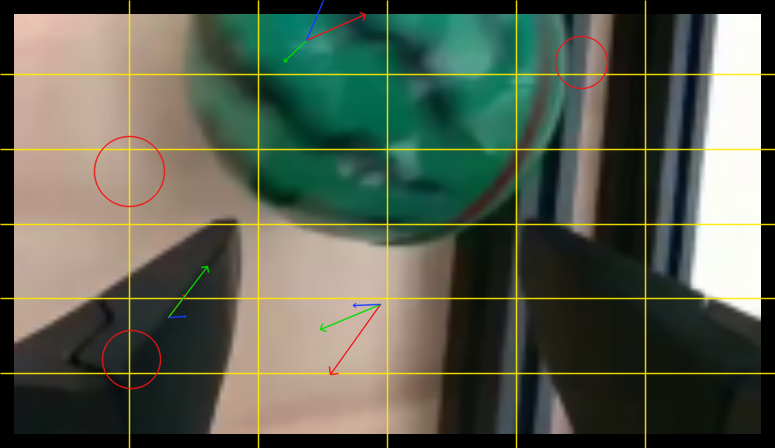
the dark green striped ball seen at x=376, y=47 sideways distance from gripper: 0.005 m left
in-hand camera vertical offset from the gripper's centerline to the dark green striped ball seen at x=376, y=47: 0.038 m up
